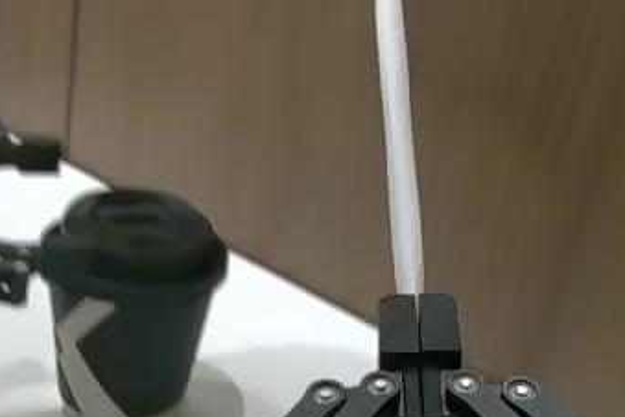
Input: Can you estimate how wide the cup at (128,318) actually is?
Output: 7.7 centimetres
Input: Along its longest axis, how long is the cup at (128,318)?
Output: 12.0 centimetres
